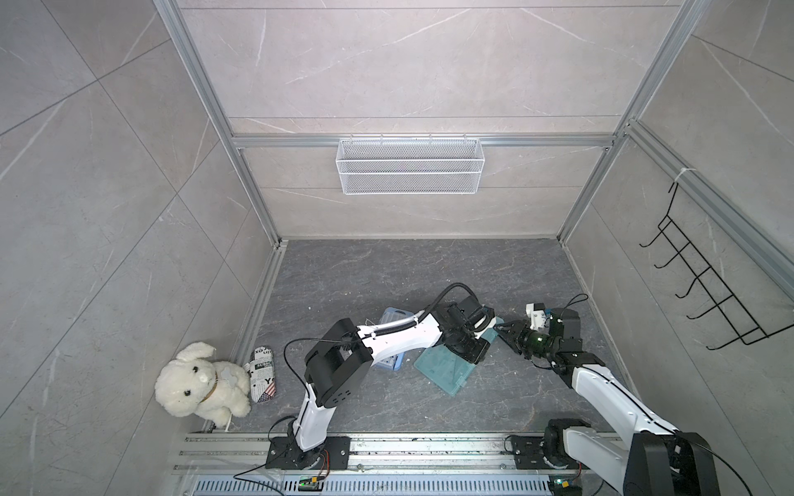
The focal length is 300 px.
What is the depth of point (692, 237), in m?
0.72
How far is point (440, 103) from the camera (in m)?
0.86
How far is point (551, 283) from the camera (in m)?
1.09
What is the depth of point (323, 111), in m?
0.88
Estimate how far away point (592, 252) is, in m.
1.11
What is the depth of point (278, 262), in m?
1.18
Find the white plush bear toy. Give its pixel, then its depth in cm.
(191, 383), 69.2 cm
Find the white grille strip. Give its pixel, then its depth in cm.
(207, 485), 71.3 cm
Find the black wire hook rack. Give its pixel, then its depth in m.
(748, 331), 0.593 m
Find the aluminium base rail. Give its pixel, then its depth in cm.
(199, 451), 76.5 cm
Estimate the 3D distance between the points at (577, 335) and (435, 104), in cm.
71.1
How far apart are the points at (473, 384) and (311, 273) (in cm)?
68.2
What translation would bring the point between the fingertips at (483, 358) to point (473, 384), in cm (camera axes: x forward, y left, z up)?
4.1, 1.8, -8.5
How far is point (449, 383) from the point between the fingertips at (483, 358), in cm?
11.6
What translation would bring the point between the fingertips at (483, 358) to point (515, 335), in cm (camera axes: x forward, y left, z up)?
-7.2, -6.0, 8.2
